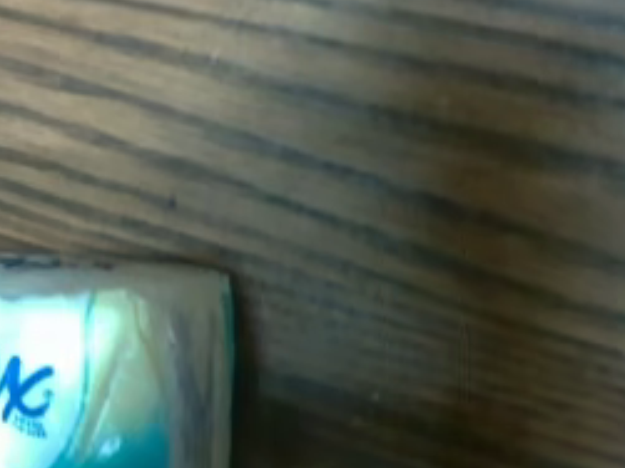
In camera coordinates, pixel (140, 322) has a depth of 8.9 centimeters.
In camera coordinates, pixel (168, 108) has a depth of 10.5 centimeters.
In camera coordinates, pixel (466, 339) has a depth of 10.0 centimeters.
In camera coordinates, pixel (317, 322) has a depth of 10.4 centimeters.
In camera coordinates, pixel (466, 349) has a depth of 10.0 centimeters.
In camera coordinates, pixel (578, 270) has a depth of 9.6 centimeters.
